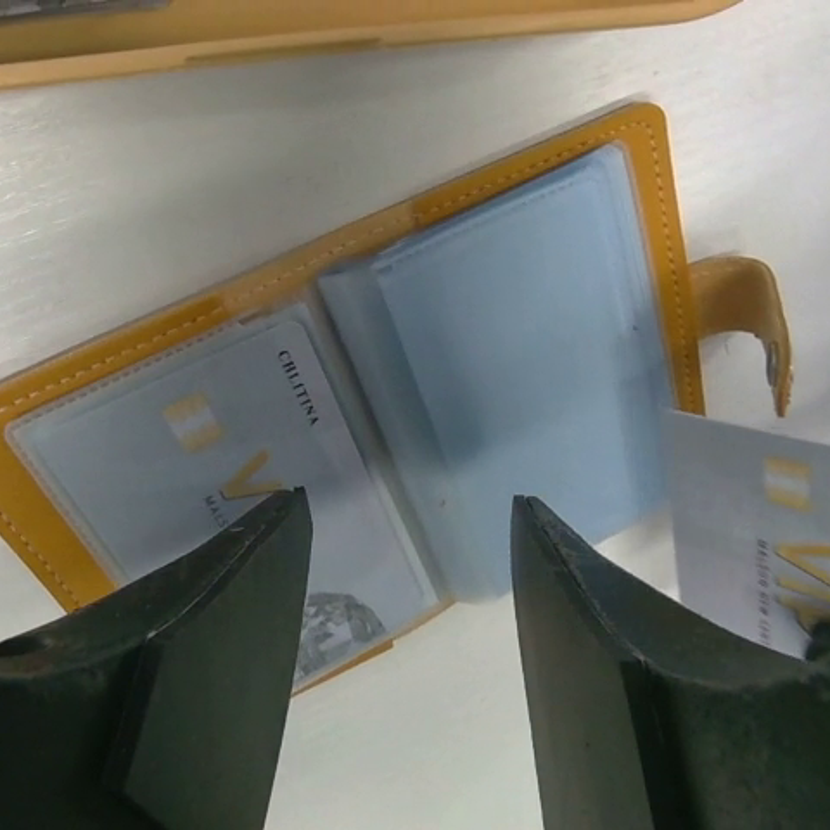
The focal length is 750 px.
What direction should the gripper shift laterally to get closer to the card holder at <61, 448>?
left
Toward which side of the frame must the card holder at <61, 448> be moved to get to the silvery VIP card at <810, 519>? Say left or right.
right
